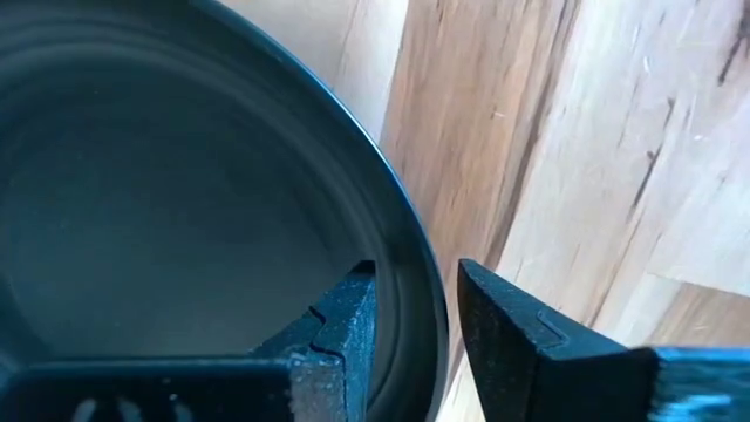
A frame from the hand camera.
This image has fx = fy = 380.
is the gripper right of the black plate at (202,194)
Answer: Yes
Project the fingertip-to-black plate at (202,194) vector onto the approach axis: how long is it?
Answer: About 2.1 centimetres
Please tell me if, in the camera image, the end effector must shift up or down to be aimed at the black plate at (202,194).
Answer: Up
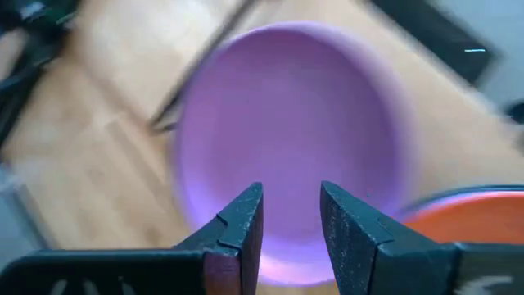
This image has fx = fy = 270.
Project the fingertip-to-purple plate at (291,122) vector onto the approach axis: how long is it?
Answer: About 11.7 centimetres
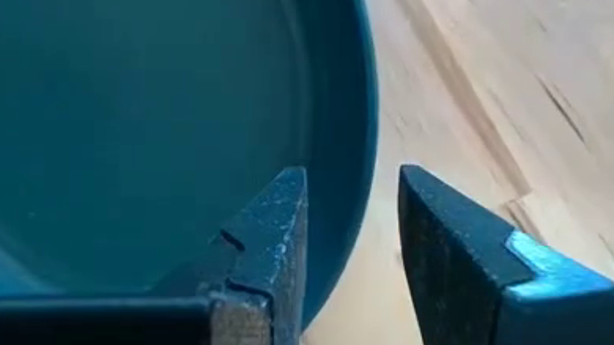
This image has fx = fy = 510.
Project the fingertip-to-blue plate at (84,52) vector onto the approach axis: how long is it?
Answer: About 6.6 centimetres
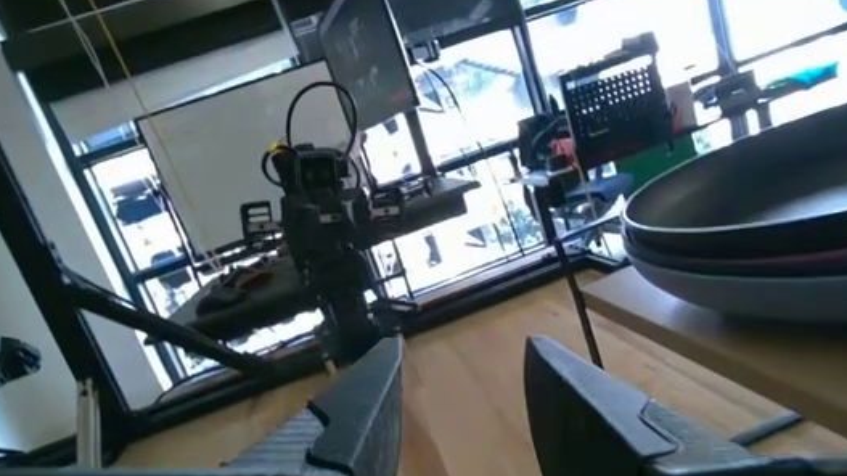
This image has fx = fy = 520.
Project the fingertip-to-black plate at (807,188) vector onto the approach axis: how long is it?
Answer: About 18.9 centimetres
